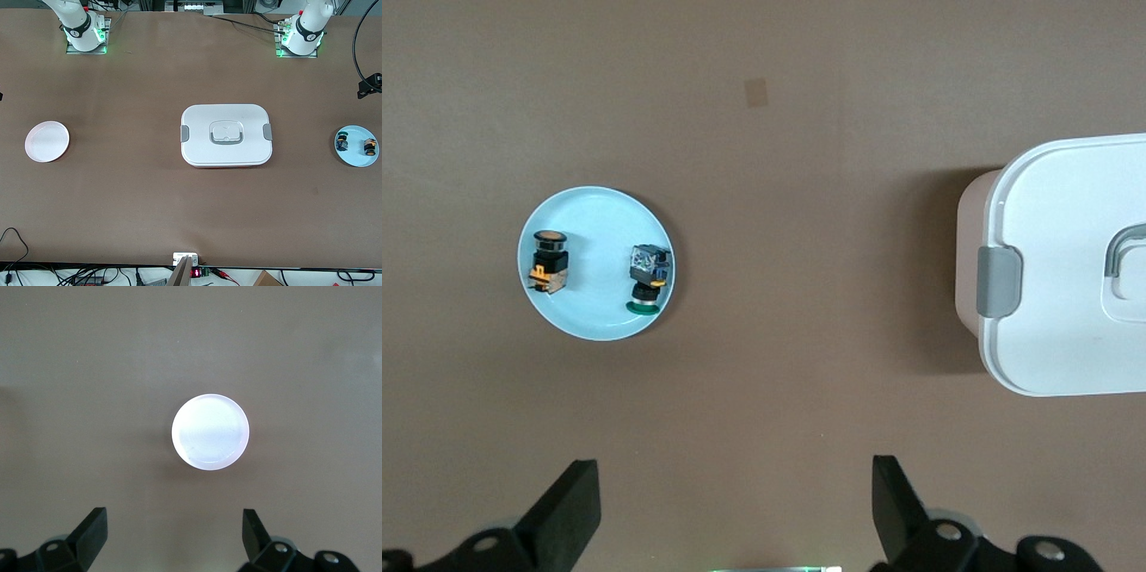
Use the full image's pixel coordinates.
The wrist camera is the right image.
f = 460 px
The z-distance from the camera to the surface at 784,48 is 50.3 centimetres.
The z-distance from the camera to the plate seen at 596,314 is 57.3 centimetres.
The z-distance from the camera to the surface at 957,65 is 50.8 centimetres.
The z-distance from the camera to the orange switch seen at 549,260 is 52.3 centimetres.
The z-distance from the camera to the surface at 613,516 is 64.3 centimetres.
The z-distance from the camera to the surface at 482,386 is 59.6 centimetres.
